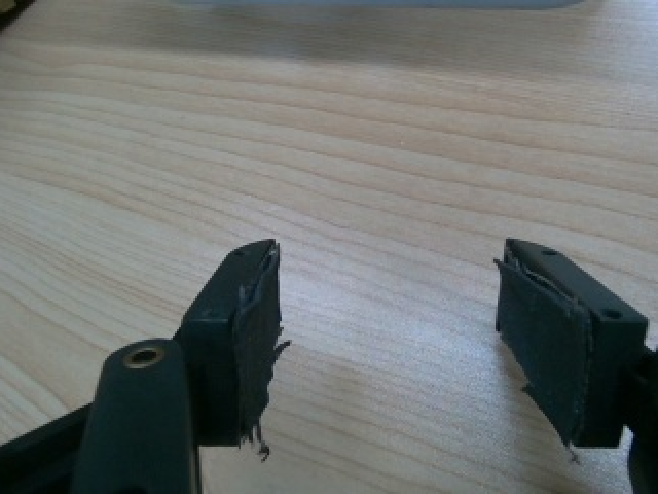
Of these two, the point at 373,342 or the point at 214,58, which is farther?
the point at 214,58

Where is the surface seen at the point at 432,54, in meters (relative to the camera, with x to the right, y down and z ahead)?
(0.041, -0.076, 0.173)

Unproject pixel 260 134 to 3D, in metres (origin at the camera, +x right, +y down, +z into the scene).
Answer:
(-0.027, -0.045, 0.179)

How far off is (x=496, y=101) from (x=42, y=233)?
0.611ft

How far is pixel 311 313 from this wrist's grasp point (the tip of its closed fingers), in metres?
0.03

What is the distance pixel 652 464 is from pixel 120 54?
10.99 inches

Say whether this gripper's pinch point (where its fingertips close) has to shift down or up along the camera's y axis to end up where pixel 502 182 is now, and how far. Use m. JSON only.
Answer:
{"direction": "up", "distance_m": 0.028}

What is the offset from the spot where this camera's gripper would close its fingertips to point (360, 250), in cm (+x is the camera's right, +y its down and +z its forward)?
(-0.4, -0.7, 2.7)

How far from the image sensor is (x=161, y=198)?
0.586 feet

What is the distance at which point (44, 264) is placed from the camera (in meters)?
0.18

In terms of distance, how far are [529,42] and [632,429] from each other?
145 millimetres

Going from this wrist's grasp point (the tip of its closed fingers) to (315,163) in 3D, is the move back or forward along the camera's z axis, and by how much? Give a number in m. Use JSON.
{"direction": "forward", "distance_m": 0.051}

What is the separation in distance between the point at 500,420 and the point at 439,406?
15 millimetres

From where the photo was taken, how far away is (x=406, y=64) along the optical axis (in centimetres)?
17.5

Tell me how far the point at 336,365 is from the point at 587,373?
70mm

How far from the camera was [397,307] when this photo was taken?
4.95 inches

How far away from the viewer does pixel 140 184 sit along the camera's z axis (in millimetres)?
186

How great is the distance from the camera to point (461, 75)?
0.536ft

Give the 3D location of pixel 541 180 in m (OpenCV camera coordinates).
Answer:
(0.065, -0.020, 0.132)

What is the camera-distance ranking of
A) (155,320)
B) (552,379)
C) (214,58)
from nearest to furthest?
(552,379)
(155,320)
(214,58)

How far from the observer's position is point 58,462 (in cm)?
6.2

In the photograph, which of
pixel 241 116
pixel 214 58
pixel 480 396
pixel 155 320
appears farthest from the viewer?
pixel 214 58

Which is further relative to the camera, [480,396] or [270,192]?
[270,192]

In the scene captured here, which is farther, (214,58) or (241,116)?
(214,58)

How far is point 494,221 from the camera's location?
0.426ft

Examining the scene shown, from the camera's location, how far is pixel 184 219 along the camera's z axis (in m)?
0.17

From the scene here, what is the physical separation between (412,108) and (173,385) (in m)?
0.13
